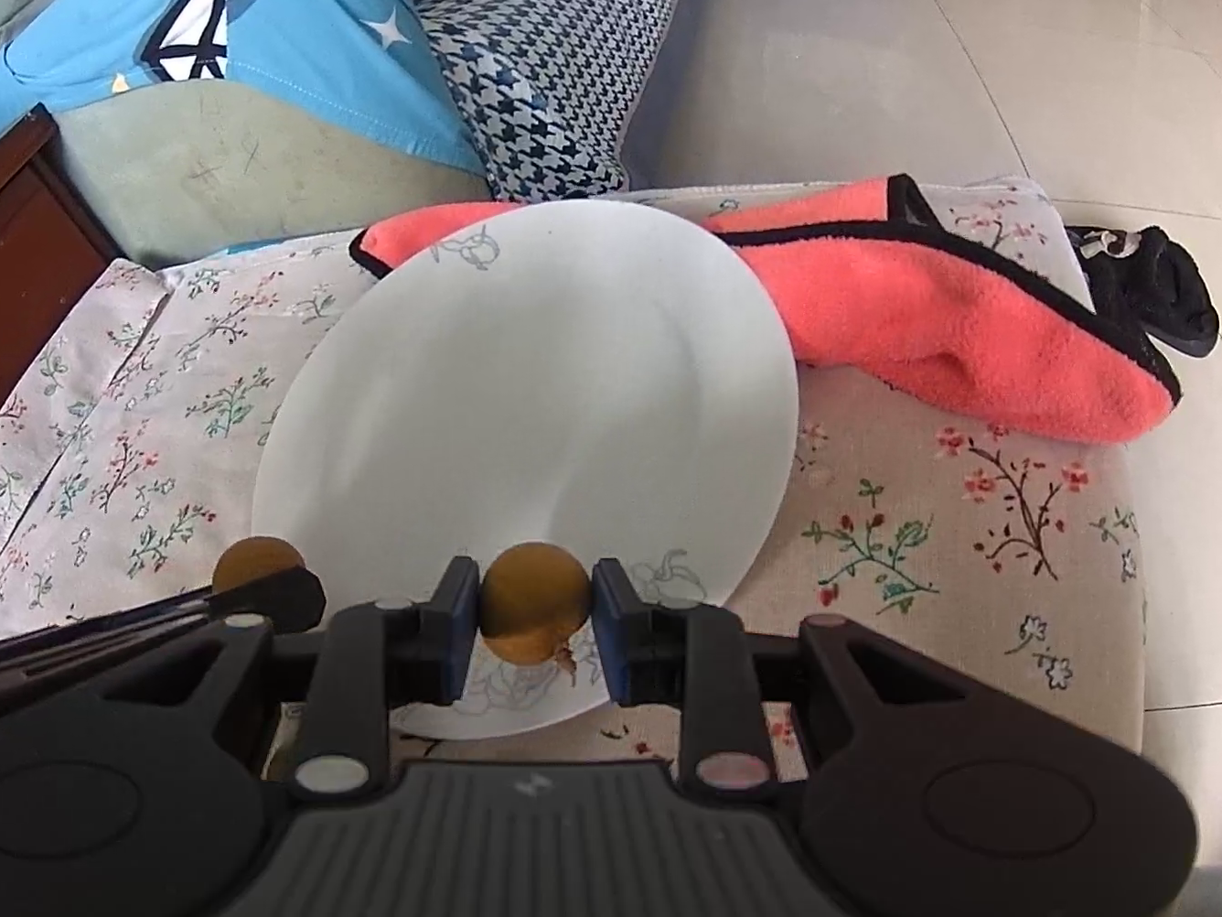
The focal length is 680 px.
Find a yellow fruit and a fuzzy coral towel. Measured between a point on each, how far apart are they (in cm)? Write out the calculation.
Yellow fruit: pixel (538, 589), depth ~ 12.9 cm
Fuzzy coral towel: pixel (873, 287), depth ~ 18.8 cm
Offset in the image plane ~ 12.7 cm
Depth offset = 18.8 - 12.9 = 5.9 cm
Straight-line distance = sqrt(offset in the image plane**2 + depth offset**2) = sqrt(12.7**2 + 5.9**2) = 14.0 cm
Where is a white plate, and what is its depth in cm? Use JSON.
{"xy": [578, 374], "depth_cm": 23.8}
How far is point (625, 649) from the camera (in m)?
0.097
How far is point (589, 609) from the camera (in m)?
0.131
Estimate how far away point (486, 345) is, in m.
0.264
